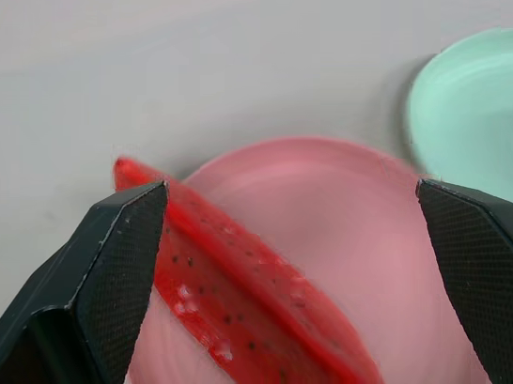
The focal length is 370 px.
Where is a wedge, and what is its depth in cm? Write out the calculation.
Pixel: (240, 281)
Edge pixels: (190, 333), (271, 249)
Apparent span = √((271 − 190)² + (333 − 249)²) = 117 px
Physical span ≈ 6.2 cm
Depth = focal length × physical span / apparent span = 370 × 6.2 / 117 = 19.6 cm
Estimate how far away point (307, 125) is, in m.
0.284
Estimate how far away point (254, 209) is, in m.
0.246
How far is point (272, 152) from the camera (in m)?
0.264
